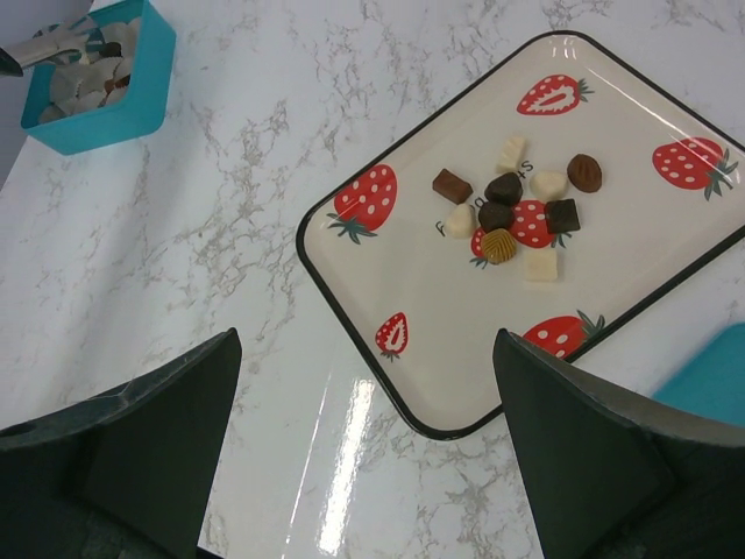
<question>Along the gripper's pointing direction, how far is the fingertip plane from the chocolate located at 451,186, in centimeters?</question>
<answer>26.6 centimeters forward.</answer>
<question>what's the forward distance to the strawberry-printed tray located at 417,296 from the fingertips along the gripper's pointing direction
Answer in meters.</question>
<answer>Estimated 0.181 meters.</answer>
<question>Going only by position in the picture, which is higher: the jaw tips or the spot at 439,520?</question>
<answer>The jaw tips are higher in the picture.</answer>
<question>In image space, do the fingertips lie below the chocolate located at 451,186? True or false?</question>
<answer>True.</answer>
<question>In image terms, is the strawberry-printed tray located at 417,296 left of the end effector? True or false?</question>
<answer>False.</answer>
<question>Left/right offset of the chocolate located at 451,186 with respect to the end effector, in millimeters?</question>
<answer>80 millimeters right, approximately.</answer>
